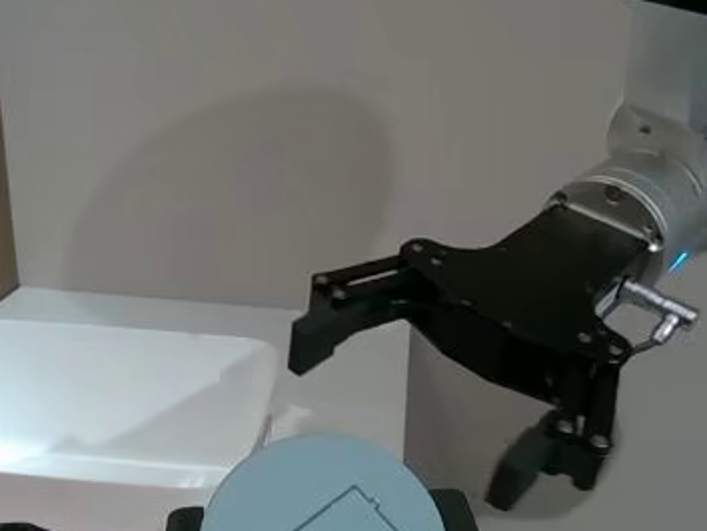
depth of the spot at 500,310
In centimeters, please. Answer in a sentence. -> The distance between the lens and the spot at 500,310 is 27.1 cm.
Is the distance from the camera to the spot at 478,94 smaller than the distance from the camera to the spot at 674,204? -> No
How far back from the lens is the spot at 422,38 in centimeters? Answer in a sentence. -> The camera's distance to the spot at 422,38 comes out to 83.2 cm.
